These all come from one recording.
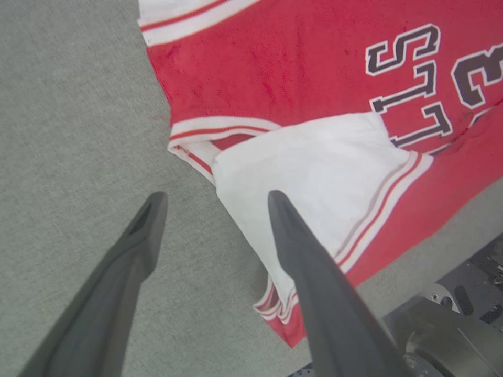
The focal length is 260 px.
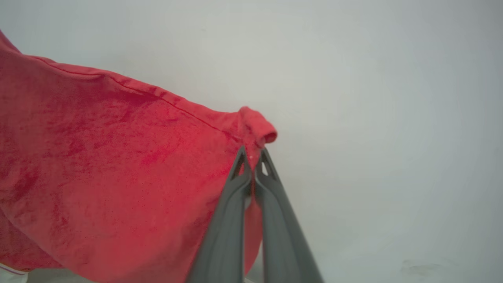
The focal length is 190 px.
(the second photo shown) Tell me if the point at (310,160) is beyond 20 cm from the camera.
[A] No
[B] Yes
B
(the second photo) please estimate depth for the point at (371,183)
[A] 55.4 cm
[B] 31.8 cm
B
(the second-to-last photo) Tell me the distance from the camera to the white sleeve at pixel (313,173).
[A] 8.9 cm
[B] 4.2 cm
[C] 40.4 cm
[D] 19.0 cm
D
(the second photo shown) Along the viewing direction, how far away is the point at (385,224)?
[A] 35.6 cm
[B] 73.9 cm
A
